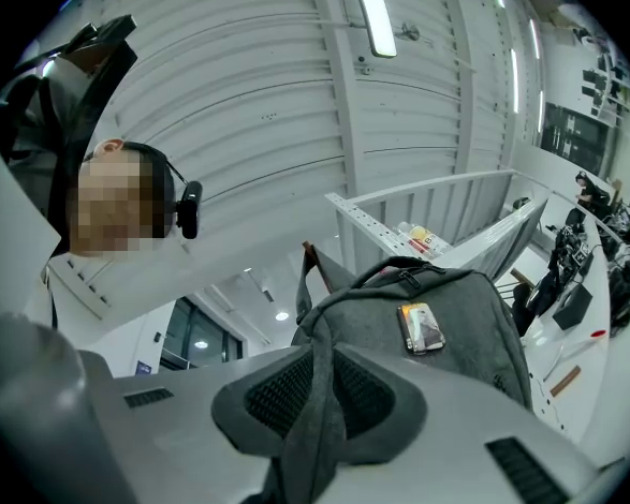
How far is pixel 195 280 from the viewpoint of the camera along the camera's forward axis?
135.3 cm

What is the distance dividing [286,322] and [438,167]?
5.824m

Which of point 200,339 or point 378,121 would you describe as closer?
point 378,121

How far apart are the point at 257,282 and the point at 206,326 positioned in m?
2.269

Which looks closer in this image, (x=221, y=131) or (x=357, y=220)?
(x=357, y=220)

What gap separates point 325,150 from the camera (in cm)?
138.0

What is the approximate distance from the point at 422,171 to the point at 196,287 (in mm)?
2949

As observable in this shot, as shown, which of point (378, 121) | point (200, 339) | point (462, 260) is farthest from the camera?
point (200, 339)

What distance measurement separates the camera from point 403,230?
426 millimetres

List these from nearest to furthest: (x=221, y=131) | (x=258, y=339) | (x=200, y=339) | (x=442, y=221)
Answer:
1. (x=442, y=221)
2. (x=221, y=131)
3. (x=200, y=339)
4. (x=258, y=339)

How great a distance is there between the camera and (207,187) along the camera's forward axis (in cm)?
123.0

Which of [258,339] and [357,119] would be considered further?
[258,339]

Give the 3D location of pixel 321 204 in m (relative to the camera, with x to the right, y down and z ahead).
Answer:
(0.064, -0.495, 1.652)

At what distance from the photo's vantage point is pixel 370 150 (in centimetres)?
148.3

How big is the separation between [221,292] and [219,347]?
6.553ft

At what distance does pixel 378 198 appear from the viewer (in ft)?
1.973

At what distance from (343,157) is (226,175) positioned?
1.073m

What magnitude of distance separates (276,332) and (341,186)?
5722 mm

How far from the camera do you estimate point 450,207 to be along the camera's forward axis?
2.693ft

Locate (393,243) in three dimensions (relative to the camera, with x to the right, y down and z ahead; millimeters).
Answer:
(185, -21, 358)

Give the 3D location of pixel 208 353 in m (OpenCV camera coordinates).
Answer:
(-3.105, 2.852, 3.725)

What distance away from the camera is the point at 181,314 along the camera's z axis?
3.535 m

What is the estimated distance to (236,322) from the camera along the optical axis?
4.718 meters
